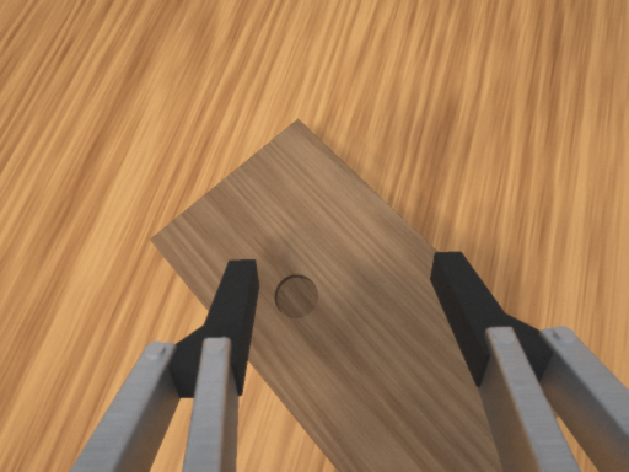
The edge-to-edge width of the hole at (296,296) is 0.7 inches.
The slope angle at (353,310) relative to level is 0°.
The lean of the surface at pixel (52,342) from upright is 90°.
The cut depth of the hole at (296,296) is 0.3 inches.
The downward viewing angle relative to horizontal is 74°.
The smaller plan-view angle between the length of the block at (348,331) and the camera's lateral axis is 48°.
